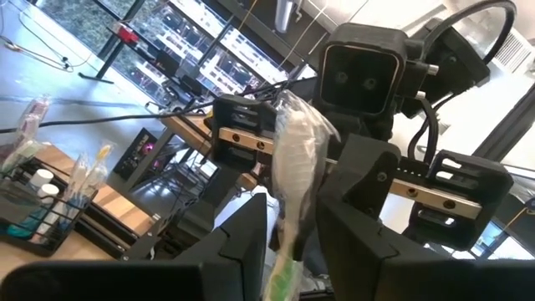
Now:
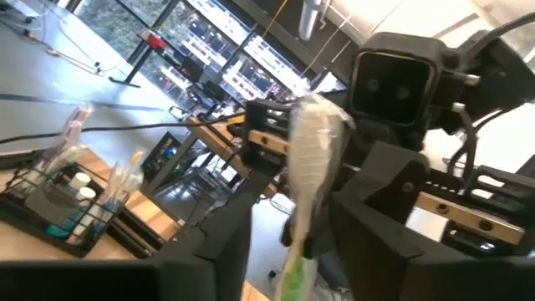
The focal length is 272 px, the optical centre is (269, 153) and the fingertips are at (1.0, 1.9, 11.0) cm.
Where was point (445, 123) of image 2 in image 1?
[405, 107]
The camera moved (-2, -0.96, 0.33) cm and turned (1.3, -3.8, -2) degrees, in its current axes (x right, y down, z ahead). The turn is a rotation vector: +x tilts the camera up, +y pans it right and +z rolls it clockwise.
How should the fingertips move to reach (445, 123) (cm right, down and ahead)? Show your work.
In image 1: (405, 107)
Lens distortion: too large to triangulate
Depth ≈ 20.3 cm
Right of the camera ≈ 13.4 cm
Down from the camera ≈ -2.3 cm
From the fingertips = (right, down, depth) − fingertips = (13.4, -2.3, 20.3) − (1.0, 1.9, 11.0) = (12.4, -4.2, 9.3) cm
Between the fingers? no
